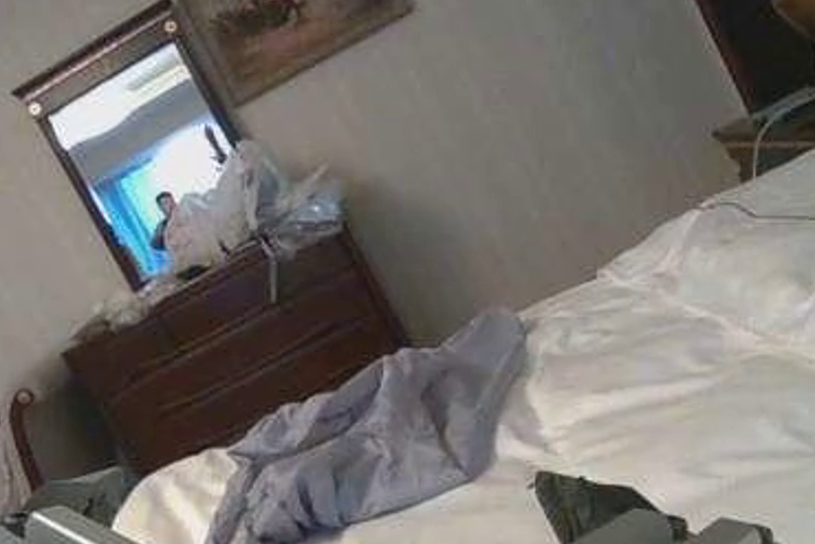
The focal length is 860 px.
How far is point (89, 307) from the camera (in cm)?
373.5
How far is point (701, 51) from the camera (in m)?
3.37
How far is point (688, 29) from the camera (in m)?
3.36
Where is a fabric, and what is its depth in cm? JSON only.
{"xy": [377, 445], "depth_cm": 112.4}
